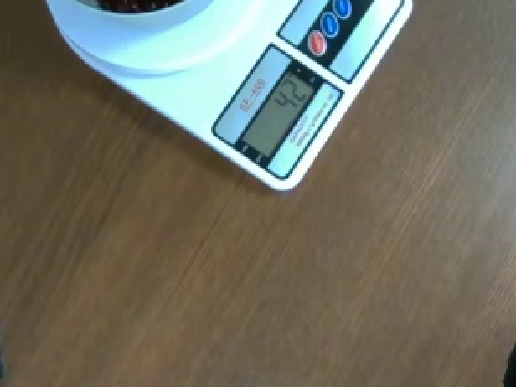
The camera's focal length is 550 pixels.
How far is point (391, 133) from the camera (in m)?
0.350
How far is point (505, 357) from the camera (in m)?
0.326
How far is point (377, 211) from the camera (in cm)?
34.3
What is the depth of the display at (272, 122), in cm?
33.8
